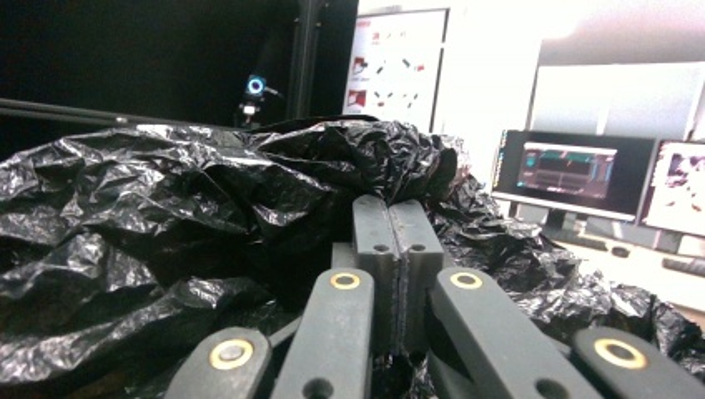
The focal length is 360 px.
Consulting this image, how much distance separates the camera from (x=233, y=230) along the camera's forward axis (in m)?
0.100

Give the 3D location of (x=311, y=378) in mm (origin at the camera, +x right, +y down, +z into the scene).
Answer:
(-5, 24, 47)

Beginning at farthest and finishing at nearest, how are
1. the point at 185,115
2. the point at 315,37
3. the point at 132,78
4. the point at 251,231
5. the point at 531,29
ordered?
the point at 531,29
the point at 315,37
the point at 185,115
the point at 132,78
the point at 251,231

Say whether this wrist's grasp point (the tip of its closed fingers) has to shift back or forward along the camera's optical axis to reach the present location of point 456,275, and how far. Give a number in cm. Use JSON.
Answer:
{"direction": "back", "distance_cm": 4.0}

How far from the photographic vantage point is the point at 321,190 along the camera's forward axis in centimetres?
10.9

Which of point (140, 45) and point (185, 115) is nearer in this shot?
point (140, 45)

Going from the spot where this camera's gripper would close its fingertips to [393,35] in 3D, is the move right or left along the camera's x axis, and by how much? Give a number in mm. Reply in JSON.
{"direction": "right", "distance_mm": 177}

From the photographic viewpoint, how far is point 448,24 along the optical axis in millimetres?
1478

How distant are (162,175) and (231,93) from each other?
145.3cm

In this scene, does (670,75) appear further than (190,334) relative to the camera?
Yes

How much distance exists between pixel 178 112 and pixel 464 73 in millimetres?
1154

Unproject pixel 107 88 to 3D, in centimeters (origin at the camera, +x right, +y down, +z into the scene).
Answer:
(-75.9, -34.2, 111.3)

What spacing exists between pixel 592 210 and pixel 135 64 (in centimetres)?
184.9

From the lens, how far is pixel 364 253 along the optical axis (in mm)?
79

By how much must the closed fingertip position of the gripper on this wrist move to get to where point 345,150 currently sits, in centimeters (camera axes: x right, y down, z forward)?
(-1.1, -2.3, 0.8)

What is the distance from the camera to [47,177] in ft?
0.339

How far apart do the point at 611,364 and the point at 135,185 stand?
111mm

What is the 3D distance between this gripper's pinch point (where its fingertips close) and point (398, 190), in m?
0.012

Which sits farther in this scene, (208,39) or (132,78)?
(208,39)

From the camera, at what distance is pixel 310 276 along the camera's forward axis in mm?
107

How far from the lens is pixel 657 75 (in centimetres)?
170.5

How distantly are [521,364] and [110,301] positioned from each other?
0.086 metres

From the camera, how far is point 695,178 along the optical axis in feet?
4.388

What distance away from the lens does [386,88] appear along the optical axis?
1654 mm

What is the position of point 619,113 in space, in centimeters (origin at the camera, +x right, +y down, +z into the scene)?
(134.1, -42.7, 179.6)

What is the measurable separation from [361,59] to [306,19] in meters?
0.317

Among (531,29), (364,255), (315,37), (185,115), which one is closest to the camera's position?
(364,255)
